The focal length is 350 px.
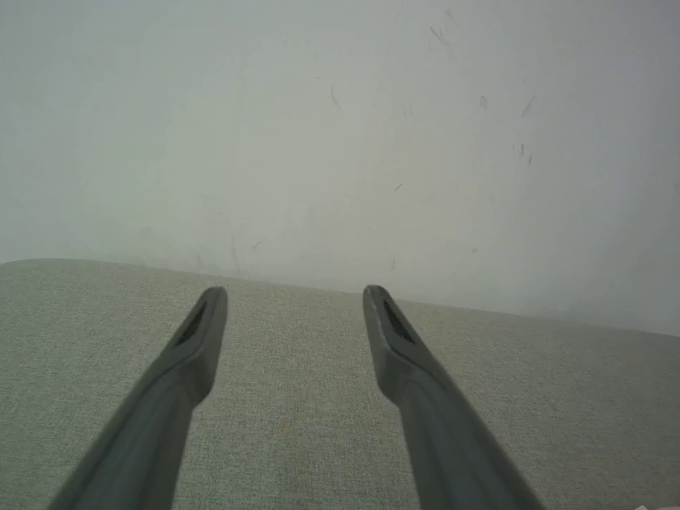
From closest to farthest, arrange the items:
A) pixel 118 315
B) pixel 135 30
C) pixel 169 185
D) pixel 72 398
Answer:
pixel 72 398 → pixel 118 315 → pixel 135 30 → pixel 169 185

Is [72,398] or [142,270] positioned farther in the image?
[142,270]

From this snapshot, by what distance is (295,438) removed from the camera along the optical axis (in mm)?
239

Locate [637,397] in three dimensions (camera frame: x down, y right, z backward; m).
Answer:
(0.141, 0.292, -0.364)

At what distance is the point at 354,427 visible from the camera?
256 millimetres

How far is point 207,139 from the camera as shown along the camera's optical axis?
48.1 centimetres

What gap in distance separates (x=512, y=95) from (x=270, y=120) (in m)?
0.332

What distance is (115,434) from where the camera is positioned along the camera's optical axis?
0.190 ft

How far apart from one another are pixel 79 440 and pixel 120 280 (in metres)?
0.219

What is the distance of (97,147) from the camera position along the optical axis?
1.546 feet

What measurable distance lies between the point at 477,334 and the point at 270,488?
0.294 meters

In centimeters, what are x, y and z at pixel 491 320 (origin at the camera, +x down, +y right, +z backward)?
(8.2, 18.9, -46.1)

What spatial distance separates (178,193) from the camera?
513 mm

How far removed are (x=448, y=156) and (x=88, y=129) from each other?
0.518m

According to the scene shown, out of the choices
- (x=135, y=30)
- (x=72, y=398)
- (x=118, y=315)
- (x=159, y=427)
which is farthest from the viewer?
(x=135, y=30)

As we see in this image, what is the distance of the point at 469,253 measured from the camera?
59.9 cm

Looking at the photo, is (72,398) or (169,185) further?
(169,185)

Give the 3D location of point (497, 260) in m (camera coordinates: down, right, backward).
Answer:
(0.008, 0.260, -0.609)

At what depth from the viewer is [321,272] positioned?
59.4 cm

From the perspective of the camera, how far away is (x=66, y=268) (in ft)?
1.318

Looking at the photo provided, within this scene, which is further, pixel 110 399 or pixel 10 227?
pixel 10 227

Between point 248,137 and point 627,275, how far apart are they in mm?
681

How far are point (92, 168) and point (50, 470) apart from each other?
17.27 inches
